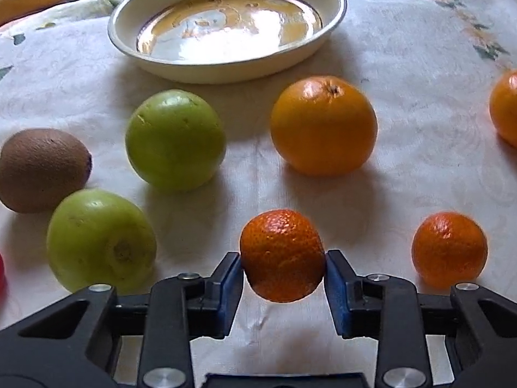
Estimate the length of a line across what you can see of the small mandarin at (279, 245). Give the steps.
Real span ~ 3.3 cm
Opposite edges: (268, 211), (297, 300)
Span in the image = sqrt((297 - 268)**2 + (300 - 211)**2) = 94 px
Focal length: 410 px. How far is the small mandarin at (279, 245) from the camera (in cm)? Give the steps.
Depth = focal length * real span / span in the image = 410 * 3.3 / 94 = 14.4 cm
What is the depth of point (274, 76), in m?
0.29
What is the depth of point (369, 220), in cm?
20.6
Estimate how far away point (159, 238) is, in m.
0.20
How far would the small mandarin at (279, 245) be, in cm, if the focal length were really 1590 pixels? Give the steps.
Depth = focal length * real span / span in the image = 1590 * 3.3 / 94 = 55.8 cm
